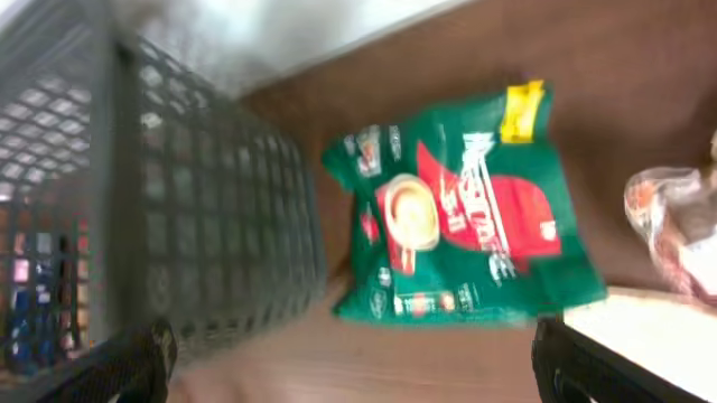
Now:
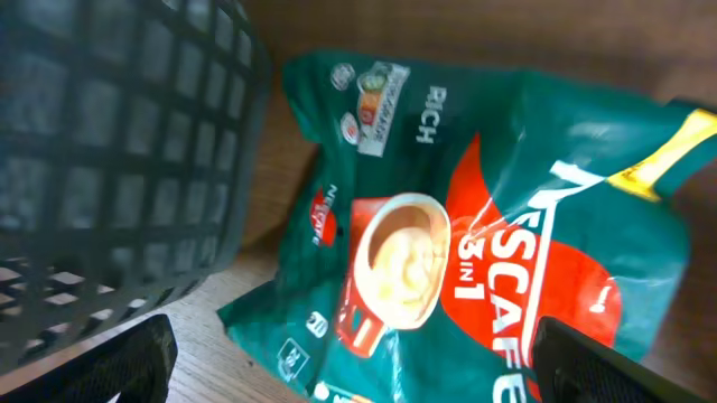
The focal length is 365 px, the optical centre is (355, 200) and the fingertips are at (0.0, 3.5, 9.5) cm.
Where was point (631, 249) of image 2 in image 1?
[534, 166]
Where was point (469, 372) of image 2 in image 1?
[472, 264]
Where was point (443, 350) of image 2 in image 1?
[453, 257]
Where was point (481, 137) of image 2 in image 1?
[421, 138]
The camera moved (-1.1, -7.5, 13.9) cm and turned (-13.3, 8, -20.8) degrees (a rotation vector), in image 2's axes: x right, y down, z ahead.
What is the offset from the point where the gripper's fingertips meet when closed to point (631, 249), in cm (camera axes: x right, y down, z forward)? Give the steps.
In image 1: (534, 166)
Lens distortion: small
With the camera's turn undone = (534, 166) rotated by (13.3, -8, 20.8) degrees = (495, 140)
Disparity in x = 495 - 631 = -136 px
Pixels from centre = 495 - 355 = 140 px
Depth = (focal length × move right - pixels from centre × move ahead) / disparity = (365 × (-1.1) - 140 × 13.9) / (-136) = (-401.5 - 1946) / (-136) = -2347.5 / (-136) = 17.3 cm
Right of the camera ≈ 13.3 cm
Down from the camera ≈ 2.4 cm
Offset = (right, down, depth) - fingertips = (13.3, 2.4, 17.3) - (0.0, 3.5, 9.5) = (13.3, -1.1, 7.8) cm
Would the fingertips close on that exact spot? no
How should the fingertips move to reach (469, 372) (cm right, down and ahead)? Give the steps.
In image 1: (472, 264)
Lens distortion: small
With the camera's turn undone = (472, 264) rotated by (13.3, -8, 20.8) degrees = (403, 206)
Disparity in y = 206 - 372 = -166 px
Pixels from centre = 206 - 200 = 6 px
Depth = (focal length × move down - pixels from centre × move ahead) / disparity = (365 × (-7.5) - 6 × 13.9) / (-166) = (-2737.5 - 83.4) / (-166) = -2820.9 / (-166) = 17.0 cm
Right of the camera = (x - centre x) × depth / focal length = (469 - 355) × 17.0 / 365 = 5.3 cm
Down from the camera = (y - centre y) × depth / focal length = (372 - 200) × 17.0 / 365 = 8.0 cm
Offset = (right, down, depth) - fingertips = (5.3, 8.0, 17.0) - (0.0, 3.5, 9.5) = (5.3, 4.5, 7.5) cm
Would the fingertips close on that exact spot? no
